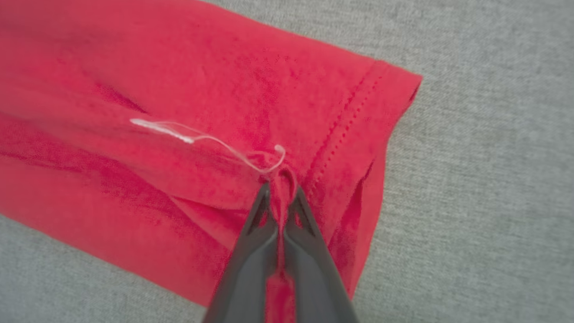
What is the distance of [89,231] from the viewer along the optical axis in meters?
0.13

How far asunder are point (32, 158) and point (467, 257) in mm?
199

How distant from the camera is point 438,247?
0.12m

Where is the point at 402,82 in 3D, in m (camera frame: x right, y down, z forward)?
(0.042, -0.028, 0.107)

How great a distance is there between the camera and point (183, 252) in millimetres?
122

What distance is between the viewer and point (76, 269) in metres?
0.14

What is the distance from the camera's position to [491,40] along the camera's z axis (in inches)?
4.82

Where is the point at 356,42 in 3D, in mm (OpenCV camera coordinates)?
(30, -51, 127)

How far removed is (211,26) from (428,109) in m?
0.10

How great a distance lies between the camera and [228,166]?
116 mm

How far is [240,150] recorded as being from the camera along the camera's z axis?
4.57 inches

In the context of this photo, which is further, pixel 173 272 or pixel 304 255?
pixel 173 272

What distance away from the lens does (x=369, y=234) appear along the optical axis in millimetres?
115

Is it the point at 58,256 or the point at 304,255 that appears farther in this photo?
the point at 58,256

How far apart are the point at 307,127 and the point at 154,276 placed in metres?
0.09

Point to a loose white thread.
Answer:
(205, 138)

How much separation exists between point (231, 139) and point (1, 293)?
0.16 meters

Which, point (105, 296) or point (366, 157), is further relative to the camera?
point (105, 296)
